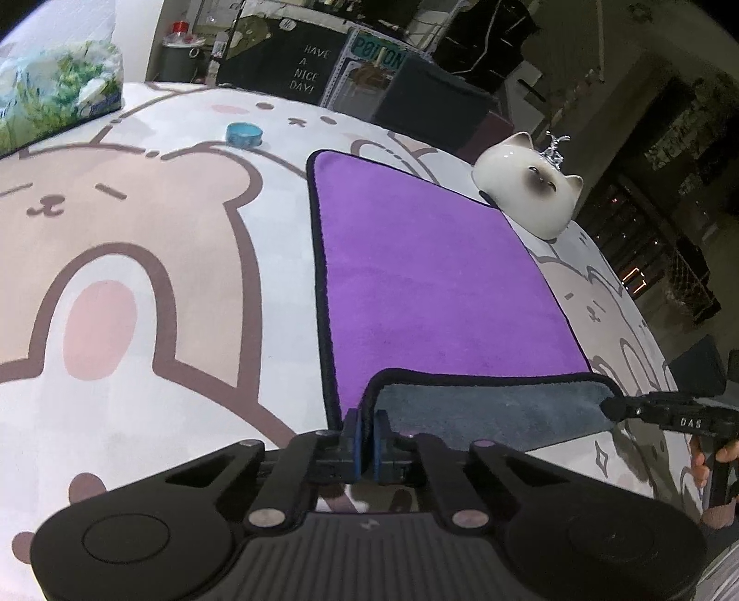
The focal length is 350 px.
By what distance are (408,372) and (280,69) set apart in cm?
199.6

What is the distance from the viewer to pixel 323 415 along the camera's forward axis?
172 millimetres

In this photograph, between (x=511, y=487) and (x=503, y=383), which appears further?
(x=503, y=383)

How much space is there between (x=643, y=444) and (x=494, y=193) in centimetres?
40.8

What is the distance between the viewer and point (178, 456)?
12.8 cm

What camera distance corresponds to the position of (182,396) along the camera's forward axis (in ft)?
0.47

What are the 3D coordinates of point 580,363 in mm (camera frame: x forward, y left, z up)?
(315, -224, -28)

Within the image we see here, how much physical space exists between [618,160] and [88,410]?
344.0 centimetres

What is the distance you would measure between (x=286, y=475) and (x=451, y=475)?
0.131ft

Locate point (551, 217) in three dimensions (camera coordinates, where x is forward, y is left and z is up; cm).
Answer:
(44.7, -27.7, 18.0)

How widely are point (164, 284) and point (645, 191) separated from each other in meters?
3.23

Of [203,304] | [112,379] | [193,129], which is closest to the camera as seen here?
[112,379]

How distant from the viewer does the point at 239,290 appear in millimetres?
192

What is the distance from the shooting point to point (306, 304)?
0.682 ft

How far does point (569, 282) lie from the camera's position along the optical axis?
0.44 m

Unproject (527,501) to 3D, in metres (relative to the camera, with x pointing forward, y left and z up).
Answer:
(0.061, -0.033, -0.035)

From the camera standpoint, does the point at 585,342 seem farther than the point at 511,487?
Yes

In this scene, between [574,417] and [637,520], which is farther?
[574,417]

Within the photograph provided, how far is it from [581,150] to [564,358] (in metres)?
3.09

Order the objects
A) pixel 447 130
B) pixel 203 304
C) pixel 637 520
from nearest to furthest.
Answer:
pixel 637 520 < pixel 203 304 < pixel 447 130

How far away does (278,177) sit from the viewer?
27.4 centimetres

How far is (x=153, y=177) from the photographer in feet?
0.70

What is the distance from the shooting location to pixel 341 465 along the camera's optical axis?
0.10 meters
